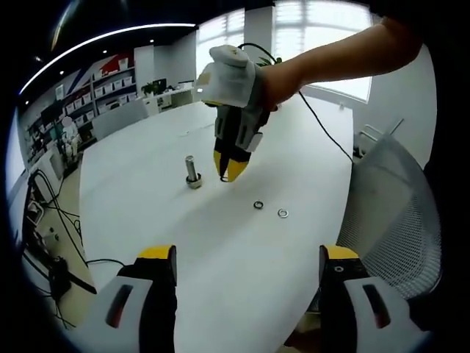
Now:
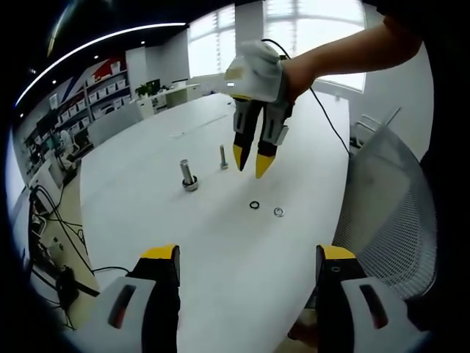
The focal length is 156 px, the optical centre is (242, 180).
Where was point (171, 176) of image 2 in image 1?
[174, 174]
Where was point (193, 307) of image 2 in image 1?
[190, 307]
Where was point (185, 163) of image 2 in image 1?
[190, 159]
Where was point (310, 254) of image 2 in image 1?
[313, 257]
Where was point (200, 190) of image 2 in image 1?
[204, 188]
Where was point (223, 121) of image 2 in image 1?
hidden
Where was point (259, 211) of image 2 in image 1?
[263, 211]
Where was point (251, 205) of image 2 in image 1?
[255, 205]
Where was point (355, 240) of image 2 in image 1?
[357, 245]
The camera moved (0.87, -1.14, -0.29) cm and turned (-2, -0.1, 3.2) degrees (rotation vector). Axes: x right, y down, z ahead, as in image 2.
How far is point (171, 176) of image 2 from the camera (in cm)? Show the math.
Same point in image 1: (174, 174)
Lens distortion: too large to triangulate
Depth by eye ≈ 35.8 cm
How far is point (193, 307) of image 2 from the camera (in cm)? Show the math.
Same point in image 1: (190, 307)
Lens distortion: too large to triangulate
Depth by eye ≈ 14.6 cm
